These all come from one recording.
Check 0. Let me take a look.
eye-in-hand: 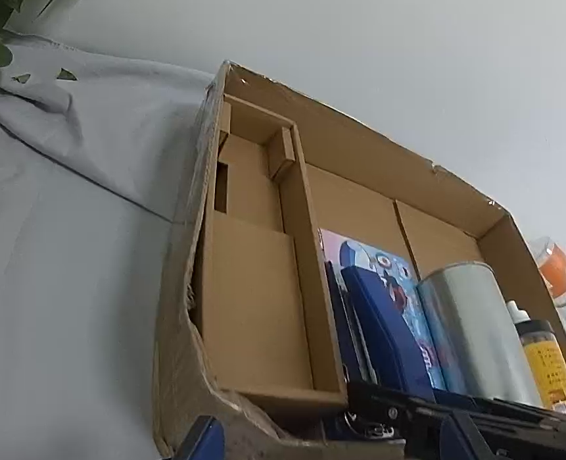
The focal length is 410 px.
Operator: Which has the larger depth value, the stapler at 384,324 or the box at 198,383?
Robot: The stapler.
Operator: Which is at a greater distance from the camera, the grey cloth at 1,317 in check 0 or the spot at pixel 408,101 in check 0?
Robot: The spot at pixel 408,101 in check 0.
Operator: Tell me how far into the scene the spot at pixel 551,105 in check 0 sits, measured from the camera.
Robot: About 0.541m.
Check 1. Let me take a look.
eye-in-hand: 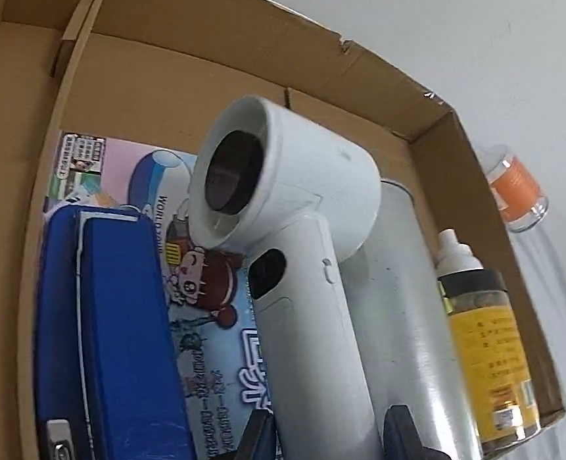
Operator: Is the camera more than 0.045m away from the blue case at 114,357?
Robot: Yes.
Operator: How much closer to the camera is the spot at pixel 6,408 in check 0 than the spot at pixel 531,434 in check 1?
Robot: 0.032m.
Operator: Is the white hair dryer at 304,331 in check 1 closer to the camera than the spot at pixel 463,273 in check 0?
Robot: Yes.
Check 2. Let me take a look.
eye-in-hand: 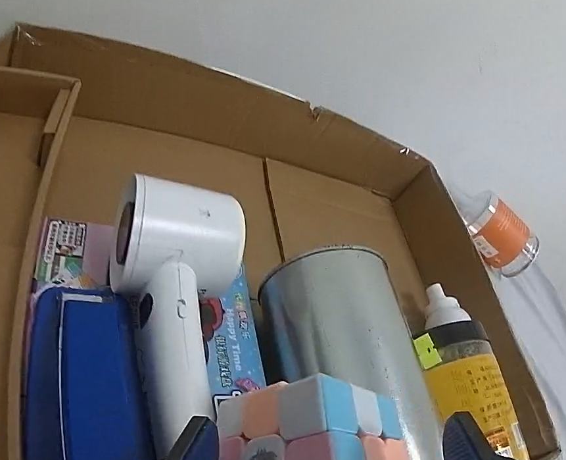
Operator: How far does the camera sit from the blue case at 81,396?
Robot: About 0.121m.
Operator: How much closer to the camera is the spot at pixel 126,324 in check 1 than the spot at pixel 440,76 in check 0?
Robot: 0.403m.
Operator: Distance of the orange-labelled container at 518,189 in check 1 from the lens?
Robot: About 0.518m.
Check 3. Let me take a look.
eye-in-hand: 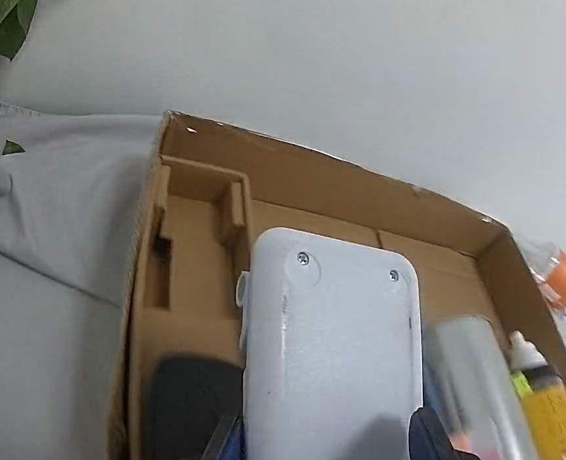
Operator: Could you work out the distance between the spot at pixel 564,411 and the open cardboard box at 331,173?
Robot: About 0.335m.
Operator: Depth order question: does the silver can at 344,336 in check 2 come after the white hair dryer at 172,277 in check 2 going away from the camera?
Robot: Yes.
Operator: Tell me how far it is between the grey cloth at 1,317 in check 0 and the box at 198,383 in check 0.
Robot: About 0.143m.
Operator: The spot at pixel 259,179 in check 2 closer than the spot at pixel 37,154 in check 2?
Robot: No.
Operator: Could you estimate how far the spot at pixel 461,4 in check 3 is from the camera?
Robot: About 0.411m.
